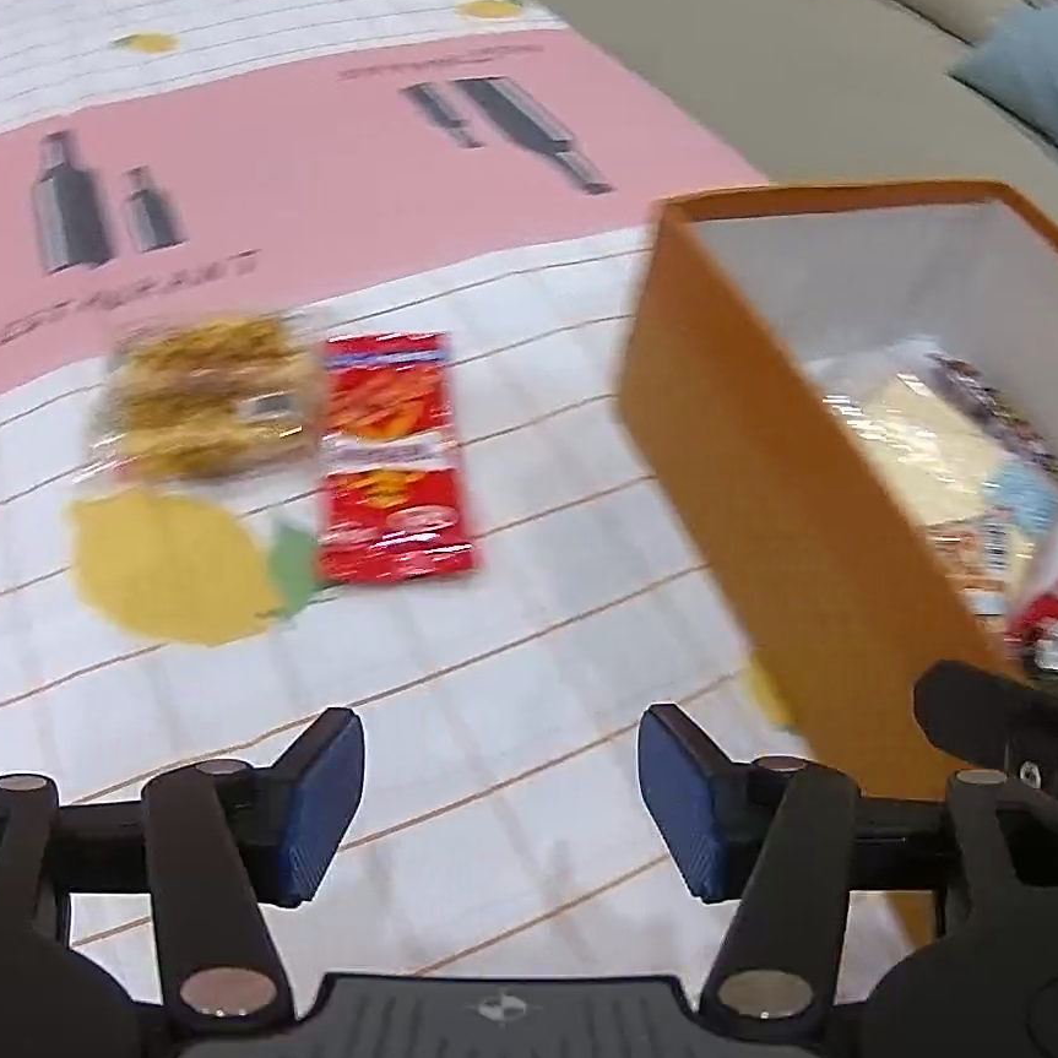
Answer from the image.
1. A puck slides from the orange box @ (755, 428) horizontally toward the right border of the image. Will it go over the image's central vertical line?
no
2. If the orange box @ (755, 428) were slid straight up to the top edge of the photo, would it still be in the left half?
no
